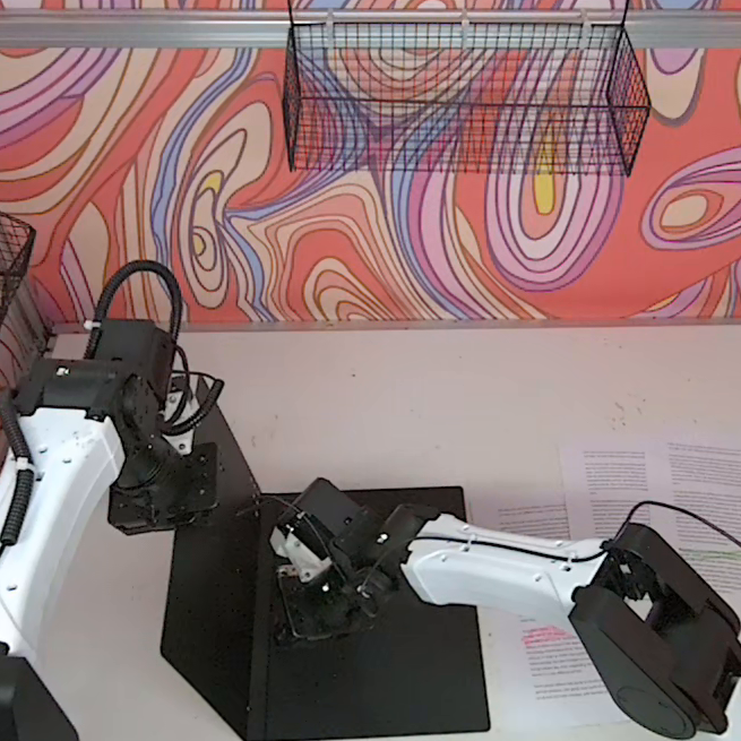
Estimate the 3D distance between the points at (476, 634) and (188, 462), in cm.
38.9
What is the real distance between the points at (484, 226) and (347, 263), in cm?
20.3
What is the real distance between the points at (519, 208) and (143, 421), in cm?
69.5
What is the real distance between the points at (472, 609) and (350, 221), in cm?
64.0
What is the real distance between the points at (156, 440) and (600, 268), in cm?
76.0
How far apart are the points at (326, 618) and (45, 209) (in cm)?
68.6
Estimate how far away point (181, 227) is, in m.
1.15
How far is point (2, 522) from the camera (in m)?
0.49
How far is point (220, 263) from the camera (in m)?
1.19
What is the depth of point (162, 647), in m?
0.67
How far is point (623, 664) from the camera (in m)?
0.54
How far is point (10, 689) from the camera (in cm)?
42.1
